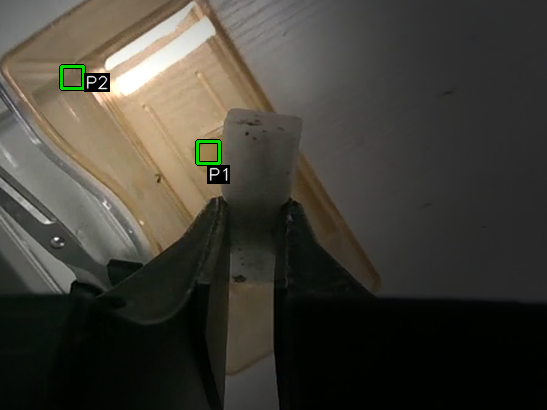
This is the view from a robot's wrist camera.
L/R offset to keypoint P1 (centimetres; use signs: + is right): -3.1
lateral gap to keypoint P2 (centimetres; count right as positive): -9.8
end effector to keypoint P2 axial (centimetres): 10.5
